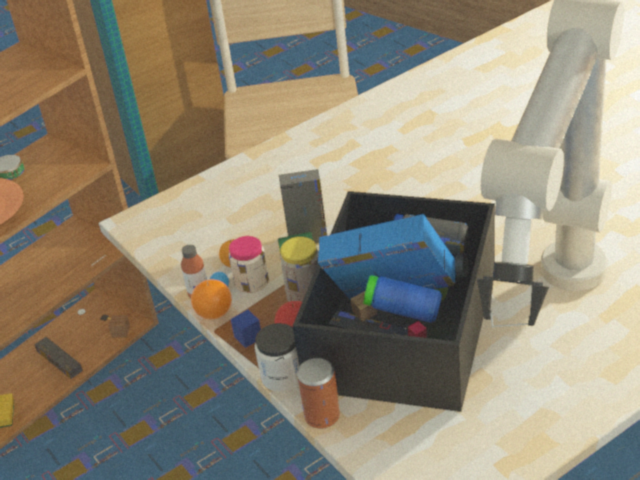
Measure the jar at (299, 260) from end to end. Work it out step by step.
Actual size ≈ 12.8 cm
Opposite edges: (299, 237), (299, 300)
Size in pixels = 300 − 237 = 63 px
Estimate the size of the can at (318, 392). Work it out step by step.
Actual size ≈ 13.0 cm
Opposite edges: (313, 359), (324, 427)
Size in pixels = √((324 − 313)² + (427 − 359)²) = 69 px
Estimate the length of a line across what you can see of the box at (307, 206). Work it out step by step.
Actual size ≈ 8.2 cm
Opposite edges: (284, 210), (323, 205)
Size in pixels = √((323 − 284)² + (210 − 205)²) = 39 px
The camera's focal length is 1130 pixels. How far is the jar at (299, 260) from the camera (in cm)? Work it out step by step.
Distance from the camera = focal length × actual size / size in pixels = 1130 × 12.8 / 63 = 229.6 cm
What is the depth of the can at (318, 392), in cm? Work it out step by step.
Distance from the camera = focal length × actual size / size in pixels = 1130 × 13.0 / 69 = 212.9 cm
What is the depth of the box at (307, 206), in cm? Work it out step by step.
Distance from the camera = focal length × actual size / size in pixels = 1130 × 8.2 / 39 = 237.6 cm
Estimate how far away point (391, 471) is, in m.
1.959
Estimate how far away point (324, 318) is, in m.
2.194
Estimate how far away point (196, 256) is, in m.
2.304
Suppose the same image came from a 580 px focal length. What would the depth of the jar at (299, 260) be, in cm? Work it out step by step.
Distance from the camera = focal length × actual size / size in pixels = 580 × 12.8 / 63 = 117.8 cm
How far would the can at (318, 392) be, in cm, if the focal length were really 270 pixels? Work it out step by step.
Distance from the camera = focal length × actual size / size in pixels = 270 × 13.0 / 69 = 50.9 cm
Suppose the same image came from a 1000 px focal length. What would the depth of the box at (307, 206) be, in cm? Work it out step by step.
Distance from the camera = focal length × actual size / size in pixels = 1000 × 8.2 / 39 = 210.3 cm
